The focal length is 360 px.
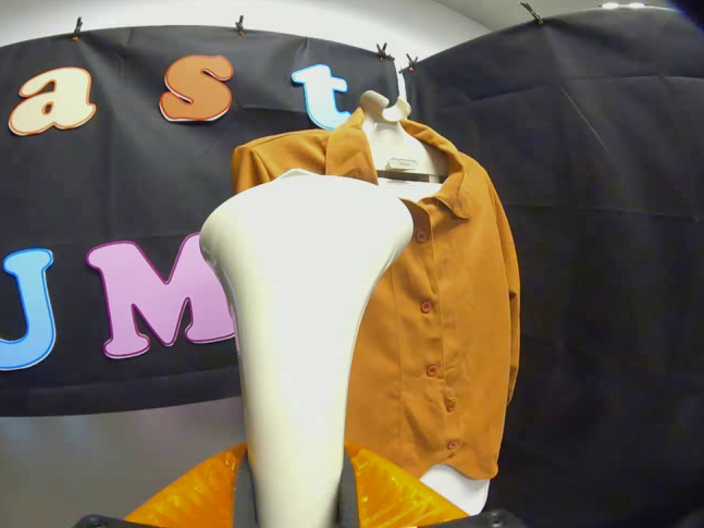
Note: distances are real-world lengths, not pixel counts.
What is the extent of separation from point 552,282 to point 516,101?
0.644 meters

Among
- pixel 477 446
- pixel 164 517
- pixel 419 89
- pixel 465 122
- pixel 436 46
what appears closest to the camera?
pixel 164 517

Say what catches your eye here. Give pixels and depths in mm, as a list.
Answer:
- garment steamer [301,341]: 113 mm
- white mannequin torso [394,147]: 483 mm
- shirt [448,320]: 483 mm

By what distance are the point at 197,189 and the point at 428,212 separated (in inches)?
26.23

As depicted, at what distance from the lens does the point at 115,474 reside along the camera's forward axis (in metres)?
0.272

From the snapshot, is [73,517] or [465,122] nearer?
[73,517]

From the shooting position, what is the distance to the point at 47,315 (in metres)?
0.615

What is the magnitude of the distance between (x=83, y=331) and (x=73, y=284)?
0.137 m

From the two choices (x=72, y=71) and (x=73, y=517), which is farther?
(x=72, y=71)

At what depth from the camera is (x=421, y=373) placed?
0.462m

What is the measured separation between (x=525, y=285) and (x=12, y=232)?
137.8cm

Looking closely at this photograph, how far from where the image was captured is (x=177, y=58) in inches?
31.44

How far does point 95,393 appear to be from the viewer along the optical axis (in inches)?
26.65

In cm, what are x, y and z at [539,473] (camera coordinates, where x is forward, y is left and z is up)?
(79.5, -61.1, -69.8)

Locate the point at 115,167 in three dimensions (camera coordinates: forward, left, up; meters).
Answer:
(0.725, 0.578, 0.297)

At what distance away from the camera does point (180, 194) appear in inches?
32.85

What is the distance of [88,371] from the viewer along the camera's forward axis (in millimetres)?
674

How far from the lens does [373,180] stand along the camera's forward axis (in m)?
0.409
